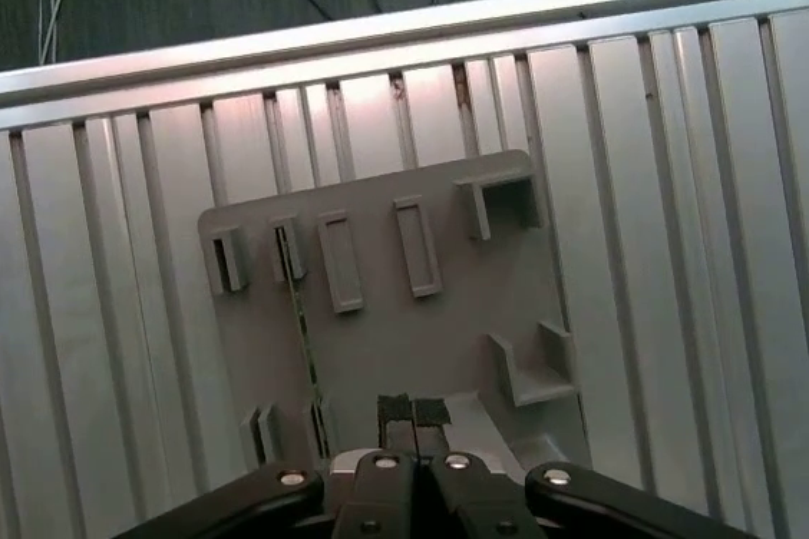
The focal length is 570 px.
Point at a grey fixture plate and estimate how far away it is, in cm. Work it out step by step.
Position in the image: (405, 346)
Edge pixels: (230, 368), (558, 303)
Apparent size = √((558 − 230)² + (368 − 303)²) = 334 px
Physical size ≈ 20.4 cm
Depth = focal length × physical size ÷ apparent size = 570 × 20.4 ÷ 334 = 34.8 cm
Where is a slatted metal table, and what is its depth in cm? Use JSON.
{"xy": [60, 324], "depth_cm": 35.0}
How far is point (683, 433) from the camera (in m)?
0.36
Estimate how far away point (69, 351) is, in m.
0.35
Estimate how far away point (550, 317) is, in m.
0.35
